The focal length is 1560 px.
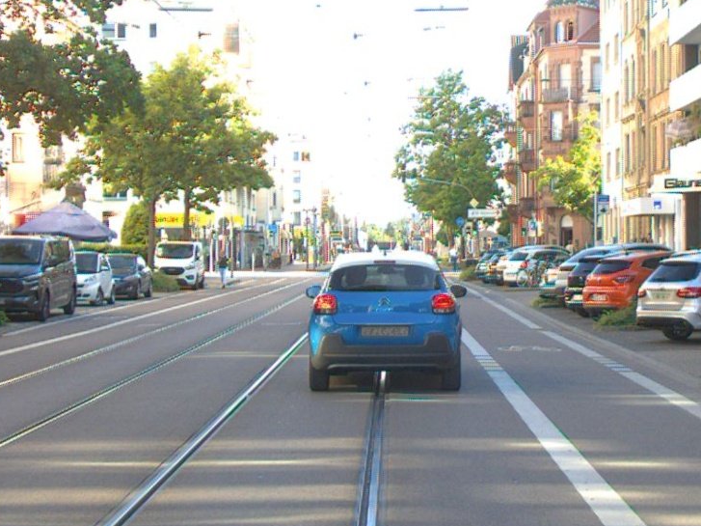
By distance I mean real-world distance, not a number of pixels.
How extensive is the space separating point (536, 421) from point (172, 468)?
4.01 metres

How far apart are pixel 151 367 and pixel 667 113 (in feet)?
176

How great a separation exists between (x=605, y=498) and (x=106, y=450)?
4.18 meters

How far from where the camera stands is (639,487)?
10.1 m

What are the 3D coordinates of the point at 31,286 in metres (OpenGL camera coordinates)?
(-7.49, -0.52, -37.10)

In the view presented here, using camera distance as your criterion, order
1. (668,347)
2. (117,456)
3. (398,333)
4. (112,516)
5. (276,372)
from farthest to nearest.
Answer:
(668,347) > (276,372) > (398,333) > (117,456) > (112,516)

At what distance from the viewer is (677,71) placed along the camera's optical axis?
68404 millimetres

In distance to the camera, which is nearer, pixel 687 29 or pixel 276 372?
pixel 276 372

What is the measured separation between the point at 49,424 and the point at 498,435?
401 cm

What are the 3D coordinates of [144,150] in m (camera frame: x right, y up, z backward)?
(-7.84, 4.11, -59.80)

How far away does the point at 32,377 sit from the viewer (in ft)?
62.9

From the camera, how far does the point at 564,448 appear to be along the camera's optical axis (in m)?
11.9

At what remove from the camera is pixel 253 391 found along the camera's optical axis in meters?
16.9

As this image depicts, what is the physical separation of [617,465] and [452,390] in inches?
220

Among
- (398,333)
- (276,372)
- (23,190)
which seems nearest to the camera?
(398,333)

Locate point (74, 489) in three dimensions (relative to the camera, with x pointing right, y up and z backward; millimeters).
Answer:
(-1753, -1379, -10062)

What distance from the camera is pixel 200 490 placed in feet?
32.9

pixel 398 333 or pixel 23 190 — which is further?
pixel 23 190

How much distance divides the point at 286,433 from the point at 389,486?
2.98 m

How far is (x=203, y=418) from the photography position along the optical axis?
14252mm

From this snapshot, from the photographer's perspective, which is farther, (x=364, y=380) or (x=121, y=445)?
(x=364, y=380)

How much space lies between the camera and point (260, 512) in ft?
29.8

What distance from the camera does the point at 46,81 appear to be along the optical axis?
32802 mm
